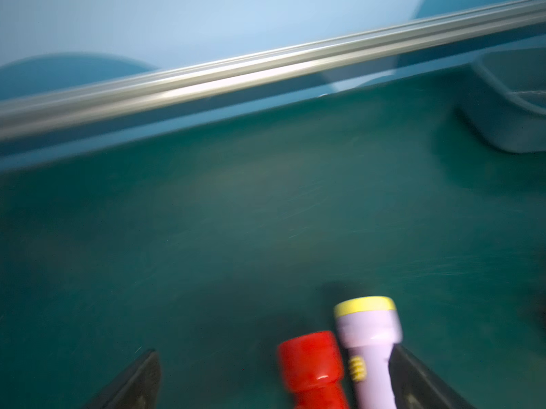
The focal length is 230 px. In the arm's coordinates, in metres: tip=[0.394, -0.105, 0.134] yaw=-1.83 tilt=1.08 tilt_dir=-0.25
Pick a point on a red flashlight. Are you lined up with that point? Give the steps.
Red flashlight: pixel (309, 354)
Where the gripper would land if lowered straight down: (278, 364)
Gap right in the picture: about 0.023 m
Gap up in the picture: about 0.004 m
Picture right, in the arm's axes = (cos(yaw), sin(yaw)) = (cos(-1.83), sin(-1.83)) = (-0.256, -0.967)
Picture up, in the arm's axes = (-sin(yaw), cos(yaw)) = (0.967, -0.256)
Move = gap right * picture right + gap up * picture up = 0.023 * (-0.256, -0.967) + 0.004 * (0.967, -0.256) = (-0.002, -0.023) m
New position = tip + move = (0.394, -0.105) + (-0.002, -0.023) = (0.392, -0.128) m
Length of the move = sqrt((-0.002)^2 + (-0.023)^2) = 0.023 m
Lined up (within 0.02 m)? 0.023 >= 0.02, so no
